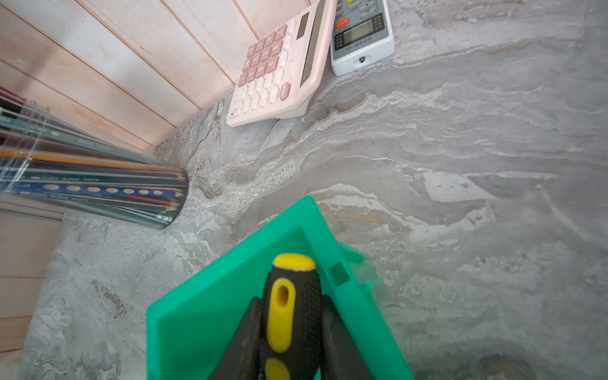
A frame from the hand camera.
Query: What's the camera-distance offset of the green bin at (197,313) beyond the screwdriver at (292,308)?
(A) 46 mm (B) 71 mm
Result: (A)
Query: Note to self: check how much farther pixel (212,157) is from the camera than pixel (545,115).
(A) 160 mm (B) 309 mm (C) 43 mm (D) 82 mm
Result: (A)
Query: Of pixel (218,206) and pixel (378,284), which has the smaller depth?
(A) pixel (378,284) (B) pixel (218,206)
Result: (A)
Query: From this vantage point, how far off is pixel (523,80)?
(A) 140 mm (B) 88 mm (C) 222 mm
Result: (A)
